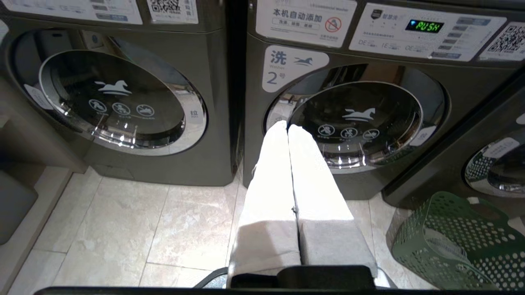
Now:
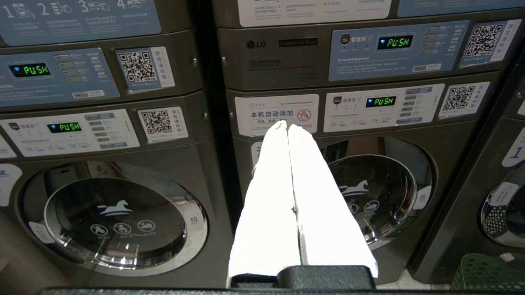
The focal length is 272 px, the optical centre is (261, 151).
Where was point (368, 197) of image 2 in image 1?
[369, 124]
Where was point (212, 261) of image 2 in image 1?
[206, 153]
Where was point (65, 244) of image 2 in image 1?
[65, 113]
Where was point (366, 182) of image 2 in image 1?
[373, 111]
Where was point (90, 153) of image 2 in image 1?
[84, 21]
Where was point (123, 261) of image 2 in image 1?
[122, 138]
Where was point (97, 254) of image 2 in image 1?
[96, 128]
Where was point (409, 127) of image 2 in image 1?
[442, 62]
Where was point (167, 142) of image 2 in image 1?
[173, 26]
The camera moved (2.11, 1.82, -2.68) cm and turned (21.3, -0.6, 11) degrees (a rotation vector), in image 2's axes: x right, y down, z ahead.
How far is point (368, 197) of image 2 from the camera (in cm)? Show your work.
Same point in image 1: (369, 124)
Lens distortion: small
Corrected for the turn = (369, 124) rotated by (-21.3, 0.6, -11) degrees = (377, 205)
Parallax in x = 377 - 368 = 9 px, too small to triangulate
Estimated depth ~ 84.9 cm
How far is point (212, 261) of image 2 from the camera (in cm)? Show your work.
Same point in image 1: (206, 153)
Lens distortion: small
Corrected for the turn = (206, 153) rotated by (-21.3, 0.6, -11) degrees = (216, 270)
Parallax in y = 270 - 261 = 9 px, too small to triangulate
Estimated depth ~ 100.4 cm
